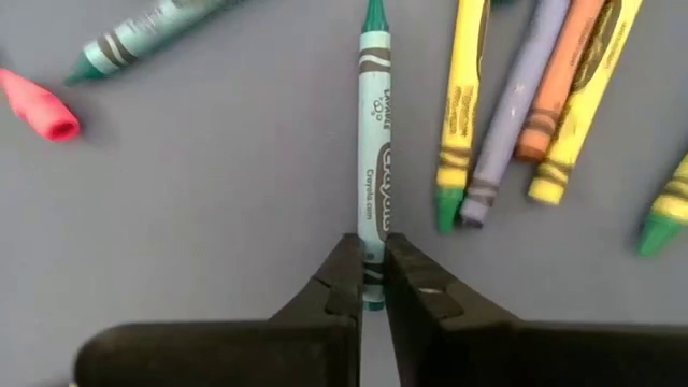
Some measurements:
Say the depth of the teal crayon at column 373, row 141. Answer in a sentence. I'd estimate 0.098 meters.
Find the distance between the point at column 441, row 32 and the camera. Tell me briefly. Estimated at 0.104 meters.
Please report the distance between the lens and the point at column 483, row 161. Answer in a sentence. It's roughly 0.103 meters from the lens.
What depth would a depth sensor at the camera report for the point at column 45, row 43? Answer in a sentence. The depth is 0.113 meters.
Tell me the distance from the camera to the point at column 622, row 132. Tell me briefly. 0.102 meters, roughly.
Let me know the depth of the point at column 325, row 225. Tell me briefly. 0.110 meters or so.
